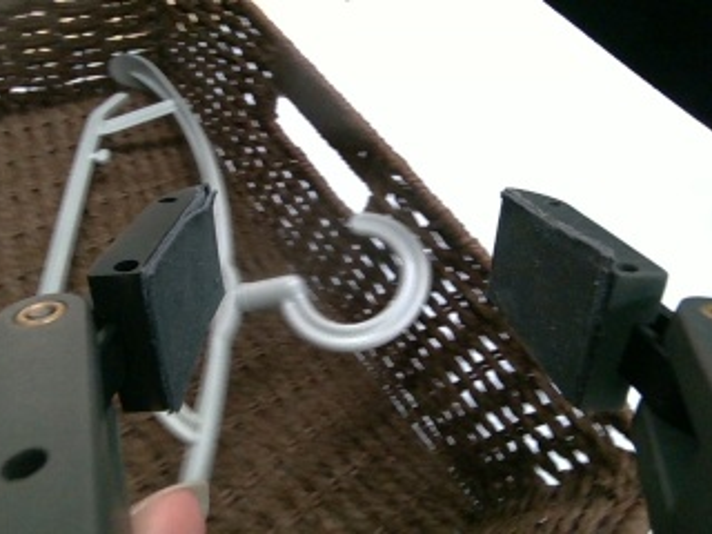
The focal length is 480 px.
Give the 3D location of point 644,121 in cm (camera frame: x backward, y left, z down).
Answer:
(-55.4, -32.1, -16.3)

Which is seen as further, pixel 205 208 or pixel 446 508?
pixel 446 508

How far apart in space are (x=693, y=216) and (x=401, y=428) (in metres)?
0.39

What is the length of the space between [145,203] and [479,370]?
0.22 m

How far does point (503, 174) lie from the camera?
41.7cm

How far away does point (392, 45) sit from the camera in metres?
0.47

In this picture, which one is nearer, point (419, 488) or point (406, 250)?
point (406, 250)

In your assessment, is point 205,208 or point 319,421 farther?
point 319,421

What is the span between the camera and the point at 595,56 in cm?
60.9

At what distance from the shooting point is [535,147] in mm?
453

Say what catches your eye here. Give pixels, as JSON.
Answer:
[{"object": "hanger", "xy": [228, 321]}]

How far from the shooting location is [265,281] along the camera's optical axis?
0.28 m

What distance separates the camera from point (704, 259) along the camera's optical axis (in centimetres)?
44.0

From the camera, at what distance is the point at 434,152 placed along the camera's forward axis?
0.41 m

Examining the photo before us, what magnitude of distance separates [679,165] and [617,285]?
54.0 cm

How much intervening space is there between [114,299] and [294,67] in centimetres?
18.7

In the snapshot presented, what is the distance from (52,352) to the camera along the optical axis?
0.213ft

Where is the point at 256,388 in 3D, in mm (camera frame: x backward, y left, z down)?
(-250, 52, 63)
